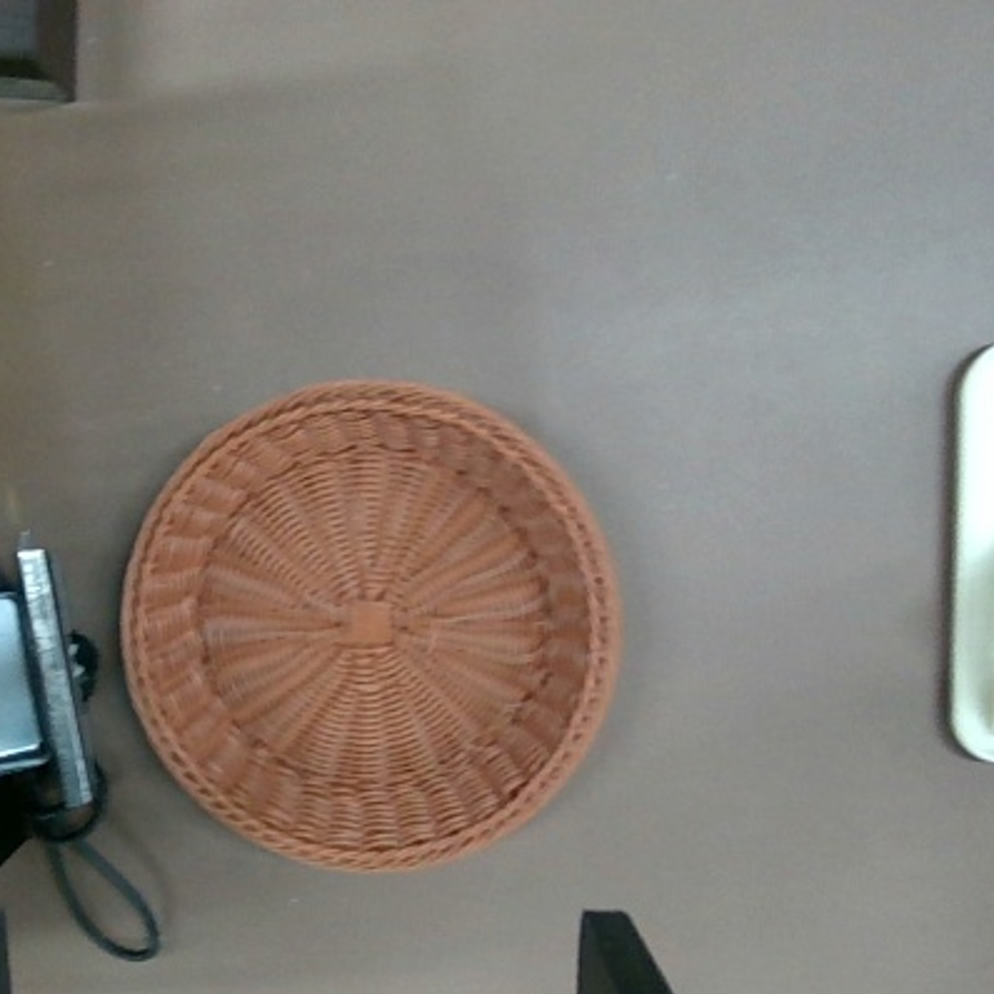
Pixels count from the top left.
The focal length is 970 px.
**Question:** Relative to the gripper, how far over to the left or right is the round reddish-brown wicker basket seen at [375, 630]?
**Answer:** right 16 millimetres

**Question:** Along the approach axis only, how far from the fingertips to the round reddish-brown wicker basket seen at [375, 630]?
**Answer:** roughly 443 millimetres

